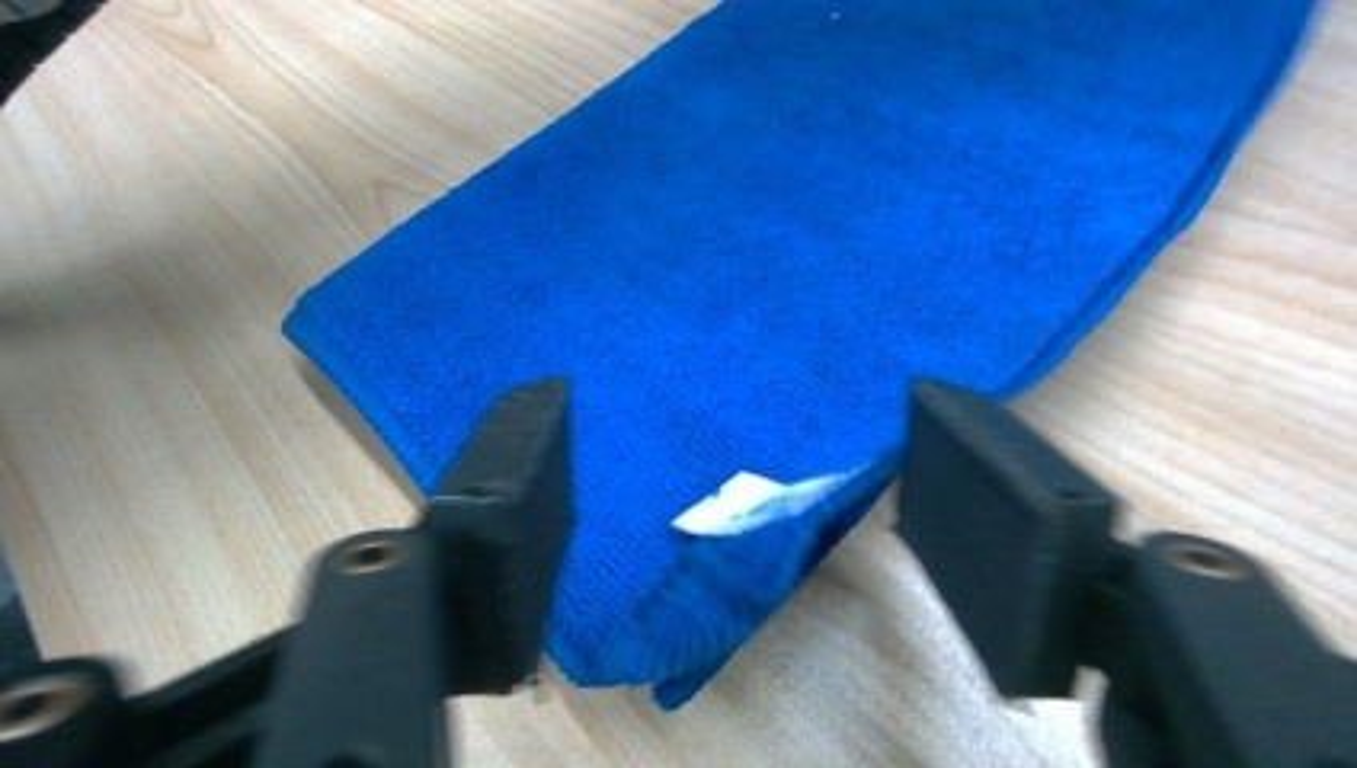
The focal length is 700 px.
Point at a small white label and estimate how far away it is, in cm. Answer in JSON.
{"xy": [750, 504], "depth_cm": 12.8}
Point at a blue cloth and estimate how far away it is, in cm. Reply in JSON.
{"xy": [856, 203], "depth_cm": 17.7}
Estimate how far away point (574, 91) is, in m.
0.231
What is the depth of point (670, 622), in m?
0.113
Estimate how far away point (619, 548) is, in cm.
12.4
